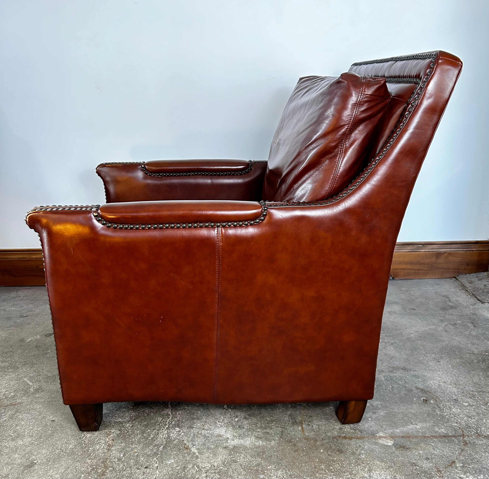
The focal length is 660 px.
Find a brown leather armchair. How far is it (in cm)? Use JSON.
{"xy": [246, 254], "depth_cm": 159.3}
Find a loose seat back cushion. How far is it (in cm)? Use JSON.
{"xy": [323, 136], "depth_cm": 167.5}
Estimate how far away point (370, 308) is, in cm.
168.7
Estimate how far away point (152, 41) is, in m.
2.450
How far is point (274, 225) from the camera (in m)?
1.583
